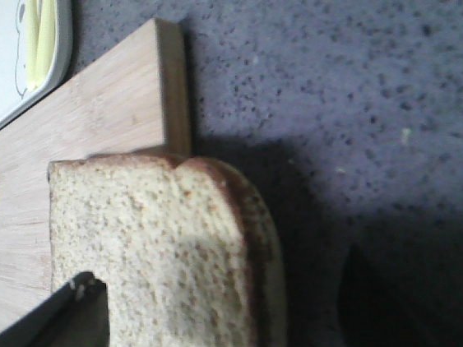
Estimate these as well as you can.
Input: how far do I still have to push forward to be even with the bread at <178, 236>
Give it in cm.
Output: 2.7
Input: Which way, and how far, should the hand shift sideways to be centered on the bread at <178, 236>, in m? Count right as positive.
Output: -0.015
